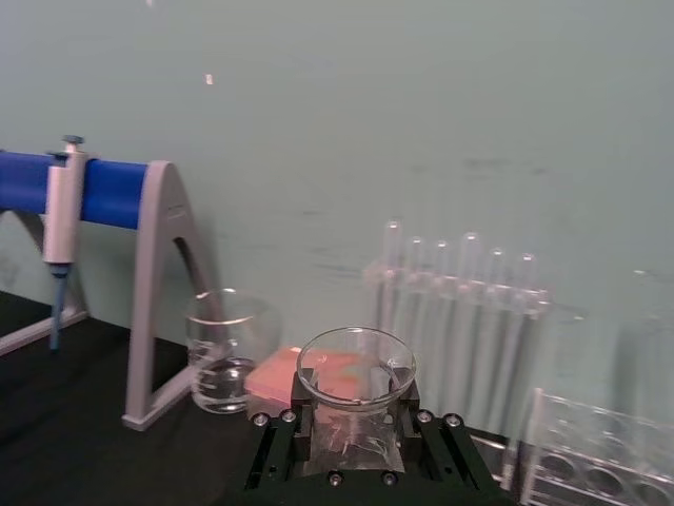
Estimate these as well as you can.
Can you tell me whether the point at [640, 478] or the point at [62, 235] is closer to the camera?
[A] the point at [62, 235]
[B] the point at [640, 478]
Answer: [B]
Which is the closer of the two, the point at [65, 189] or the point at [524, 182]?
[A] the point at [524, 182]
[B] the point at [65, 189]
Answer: [A]
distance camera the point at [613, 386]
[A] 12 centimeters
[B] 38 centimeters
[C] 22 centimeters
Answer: [B]
